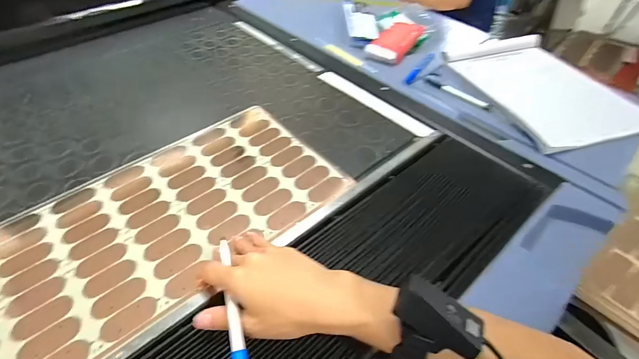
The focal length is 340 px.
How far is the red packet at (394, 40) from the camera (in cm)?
74.1
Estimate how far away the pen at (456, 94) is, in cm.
62.5
